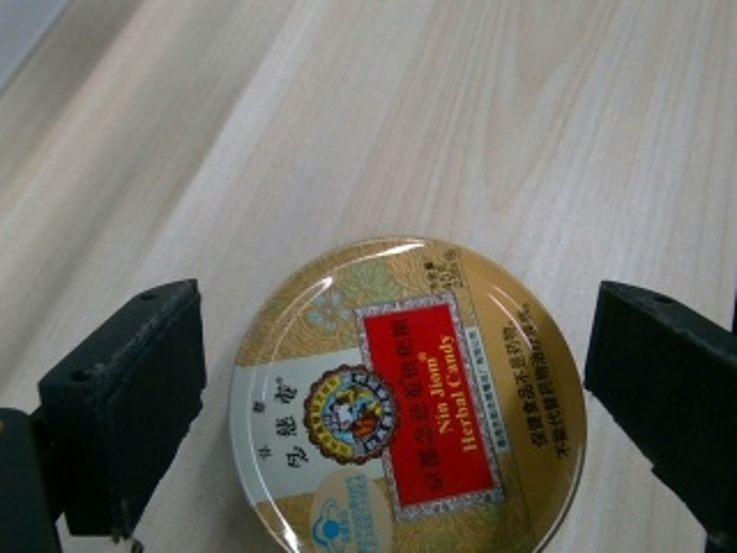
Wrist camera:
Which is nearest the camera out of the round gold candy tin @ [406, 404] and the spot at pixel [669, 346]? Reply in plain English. The nearer one is the spot at pixel [669, 346].
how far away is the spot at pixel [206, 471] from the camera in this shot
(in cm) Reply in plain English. Depth: 11.3 cm.
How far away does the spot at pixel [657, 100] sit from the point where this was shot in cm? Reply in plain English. I'd say 15.9 cm.
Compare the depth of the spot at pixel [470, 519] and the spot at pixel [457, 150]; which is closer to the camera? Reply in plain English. The spot at pixel [470, 519] is closest.
